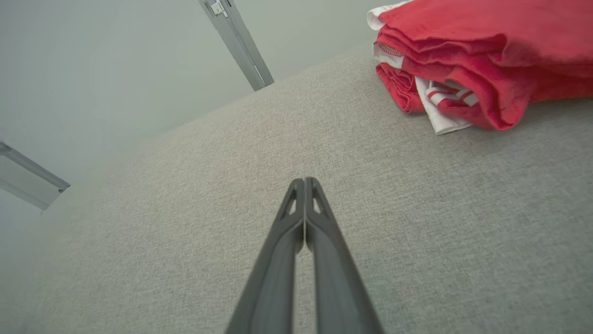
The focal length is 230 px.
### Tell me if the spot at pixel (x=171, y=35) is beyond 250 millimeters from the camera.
yes

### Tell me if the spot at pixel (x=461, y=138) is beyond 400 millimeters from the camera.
no

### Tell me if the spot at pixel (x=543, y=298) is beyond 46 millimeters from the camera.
yes

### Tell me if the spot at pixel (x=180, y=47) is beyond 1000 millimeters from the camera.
no

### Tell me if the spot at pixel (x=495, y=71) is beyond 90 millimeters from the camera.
yes

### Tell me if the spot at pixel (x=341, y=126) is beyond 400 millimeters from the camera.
no

